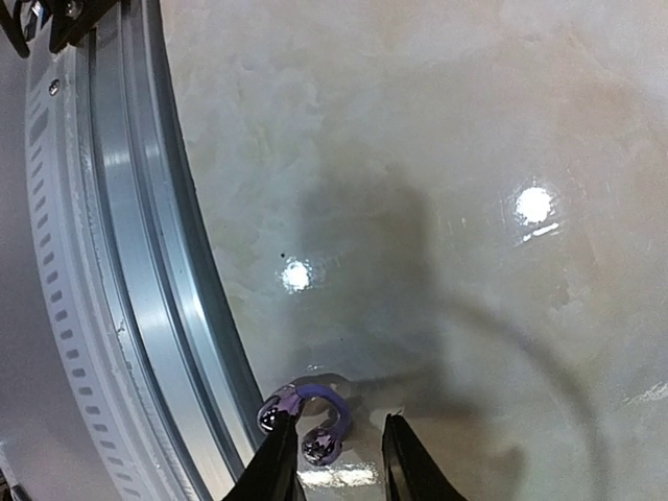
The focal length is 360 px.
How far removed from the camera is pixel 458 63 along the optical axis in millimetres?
89

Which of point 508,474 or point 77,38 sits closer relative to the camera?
point 508,474

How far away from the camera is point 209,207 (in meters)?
0.118

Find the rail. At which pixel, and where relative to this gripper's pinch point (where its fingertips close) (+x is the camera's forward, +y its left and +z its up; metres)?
(136, 261), offset (0.039, 0.084, 0.047)

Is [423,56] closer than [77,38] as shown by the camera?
Yes

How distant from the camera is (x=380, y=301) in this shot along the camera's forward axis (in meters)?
0.101

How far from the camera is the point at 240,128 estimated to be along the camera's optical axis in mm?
112

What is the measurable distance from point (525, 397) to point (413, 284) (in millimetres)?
49

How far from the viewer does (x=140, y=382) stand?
137 millimetres

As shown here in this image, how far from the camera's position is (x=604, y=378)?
0.080 meters

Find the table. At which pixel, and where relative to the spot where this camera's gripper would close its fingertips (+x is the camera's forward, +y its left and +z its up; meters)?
[470, 157], offset (-0.003, -0.035, 0.078)

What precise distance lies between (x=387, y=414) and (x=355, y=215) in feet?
0.189

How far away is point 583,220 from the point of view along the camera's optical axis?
8.1 centimetres

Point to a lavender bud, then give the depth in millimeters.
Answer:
(308, 423), 110 millimeters

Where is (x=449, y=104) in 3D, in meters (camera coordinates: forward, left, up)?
(0.091, -0.032, 0.040)

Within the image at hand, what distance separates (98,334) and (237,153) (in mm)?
116

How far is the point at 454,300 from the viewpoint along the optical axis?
0.309ft

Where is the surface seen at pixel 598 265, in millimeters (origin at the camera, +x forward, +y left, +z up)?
(80, -73, -5)

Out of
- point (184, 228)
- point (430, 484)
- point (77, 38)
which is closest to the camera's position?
point (430, 484)

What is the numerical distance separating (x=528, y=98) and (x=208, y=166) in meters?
0.105
